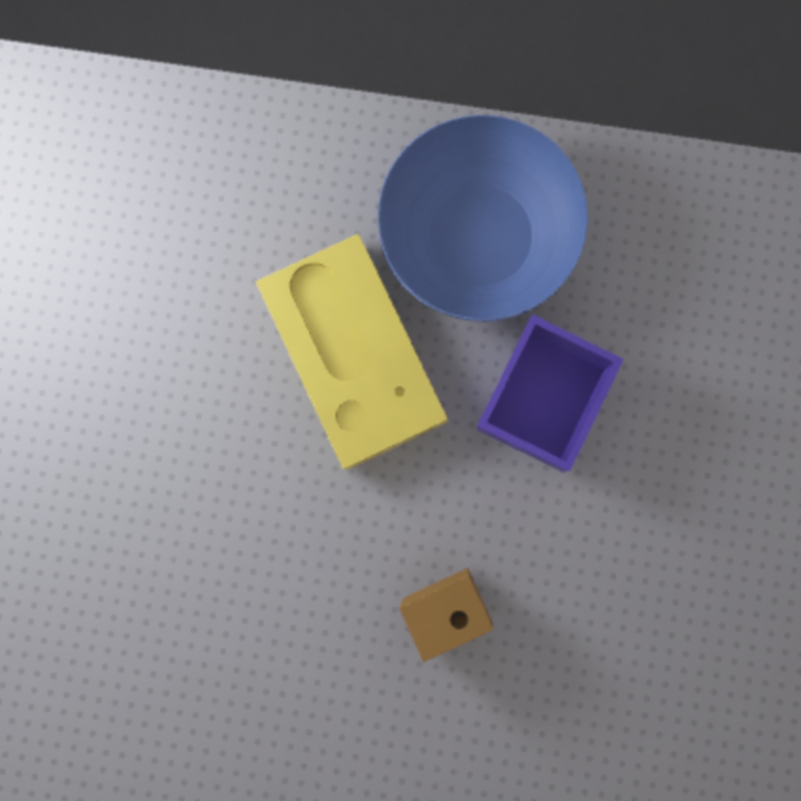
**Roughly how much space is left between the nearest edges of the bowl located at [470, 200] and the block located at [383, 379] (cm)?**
1.8 centimetres

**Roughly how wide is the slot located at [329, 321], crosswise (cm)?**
4.9 centimetres

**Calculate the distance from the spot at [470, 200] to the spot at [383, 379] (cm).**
22.6 centimetres

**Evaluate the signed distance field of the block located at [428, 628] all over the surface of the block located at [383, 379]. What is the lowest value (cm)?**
14.9 centimetres

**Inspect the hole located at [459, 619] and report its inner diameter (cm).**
1.9 centimetres

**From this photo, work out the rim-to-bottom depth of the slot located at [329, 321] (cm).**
0.8 centimetres

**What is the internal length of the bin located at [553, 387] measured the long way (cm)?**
11.2 centimetres

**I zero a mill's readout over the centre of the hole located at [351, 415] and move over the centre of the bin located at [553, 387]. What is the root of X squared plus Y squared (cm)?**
20.5 centimetres

